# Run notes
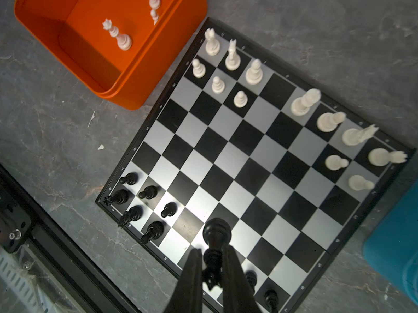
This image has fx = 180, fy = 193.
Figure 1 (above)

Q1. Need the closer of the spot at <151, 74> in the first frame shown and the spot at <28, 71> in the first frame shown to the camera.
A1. spot at <151, 74> in the first frame shown

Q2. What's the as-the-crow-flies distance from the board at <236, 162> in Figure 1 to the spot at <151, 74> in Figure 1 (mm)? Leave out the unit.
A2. 152

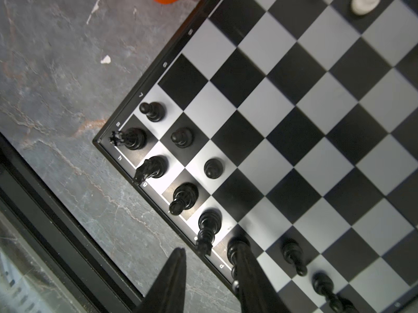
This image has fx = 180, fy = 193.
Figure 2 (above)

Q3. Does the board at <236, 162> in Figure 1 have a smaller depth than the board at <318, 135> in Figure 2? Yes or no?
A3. No

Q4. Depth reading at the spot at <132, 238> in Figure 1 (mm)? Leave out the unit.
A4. 256

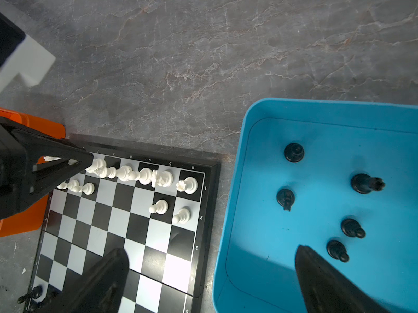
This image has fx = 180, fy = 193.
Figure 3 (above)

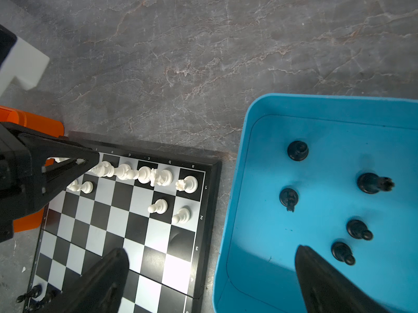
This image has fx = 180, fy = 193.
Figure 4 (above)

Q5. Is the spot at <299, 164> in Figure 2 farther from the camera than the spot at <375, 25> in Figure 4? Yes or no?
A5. No

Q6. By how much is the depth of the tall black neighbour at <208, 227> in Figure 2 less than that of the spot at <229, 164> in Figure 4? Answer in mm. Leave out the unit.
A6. 78

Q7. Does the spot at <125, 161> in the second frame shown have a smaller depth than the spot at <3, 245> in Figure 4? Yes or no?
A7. Yes

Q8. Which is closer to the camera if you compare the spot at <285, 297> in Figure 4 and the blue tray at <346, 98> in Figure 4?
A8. blue tray at <346, 98> in Figure 4

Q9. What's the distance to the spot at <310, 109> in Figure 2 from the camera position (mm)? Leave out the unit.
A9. 135

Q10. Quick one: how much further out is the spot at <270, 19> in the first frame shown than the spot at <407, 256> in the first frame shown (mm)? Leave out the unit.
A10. 70

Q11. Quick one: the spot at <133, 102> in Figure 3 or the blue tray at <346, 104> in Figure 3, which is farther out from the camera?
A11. spot at <133, 102> in Figure 3

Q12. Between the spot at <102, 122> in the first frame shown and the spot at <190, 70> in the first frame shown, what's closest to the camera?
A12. spot at <190, 70> in the first frame shown

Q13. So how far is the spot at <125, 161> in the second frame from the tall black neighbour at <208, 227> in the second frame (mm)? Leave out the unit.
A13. 91

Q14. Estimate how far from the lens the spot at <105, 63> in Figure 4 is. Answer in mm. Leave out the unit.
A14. 295

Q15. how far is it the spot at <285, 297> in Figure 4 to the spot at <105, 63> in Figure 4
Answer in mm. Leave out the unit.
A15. 391

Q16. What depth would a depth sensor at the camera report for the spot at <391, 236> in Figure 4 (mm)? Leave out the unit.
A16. 152

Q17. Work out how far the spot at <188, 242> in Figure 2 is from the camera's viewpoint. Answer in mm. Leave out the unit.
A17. 156

